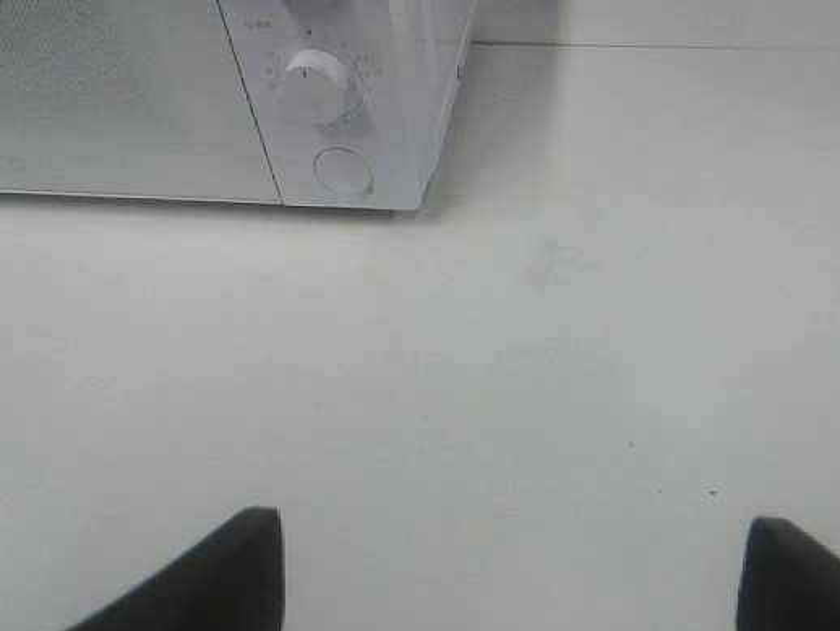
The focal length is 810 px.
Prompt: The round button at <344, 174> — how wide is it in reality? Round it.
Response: 4 cm or so.

